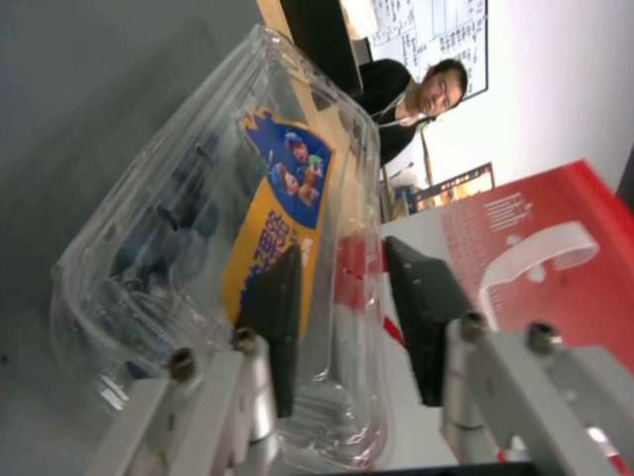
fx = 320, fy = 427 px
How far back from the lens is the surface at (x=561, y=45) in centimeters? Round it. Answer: That's 248 cm.
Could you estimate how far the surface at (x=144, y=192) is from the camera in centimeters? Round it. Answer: About 14 cm from the camera.
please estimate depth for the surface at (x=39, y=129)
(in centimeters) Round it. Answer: Roughly 11 cm from the viewpoint.
